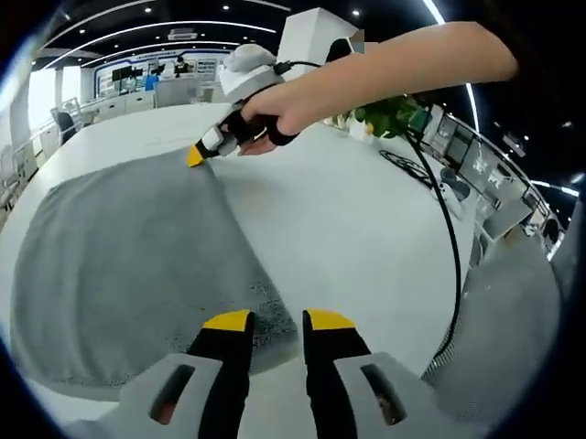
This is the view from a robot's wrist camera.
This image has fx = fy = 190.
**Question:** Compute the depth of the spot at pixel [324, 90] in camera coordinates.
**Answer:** about 14.3 cm

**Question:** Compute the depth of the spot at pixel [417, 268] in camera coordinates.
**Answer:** about 21.7 cm

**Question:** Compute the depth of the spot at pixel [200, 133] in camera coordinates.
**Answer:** about 42.5 cm

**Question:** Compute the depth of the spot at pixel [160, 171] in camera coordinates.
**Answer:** about 25.9 cm

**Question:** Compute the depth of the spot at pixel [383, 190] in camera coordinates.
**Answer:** about 37.4 cm

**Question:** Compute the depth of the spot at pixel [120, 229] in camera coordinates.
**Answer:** about 16.3 cm

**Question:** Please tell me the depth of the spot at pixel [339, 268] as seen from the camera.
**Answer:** about 19.3 cm

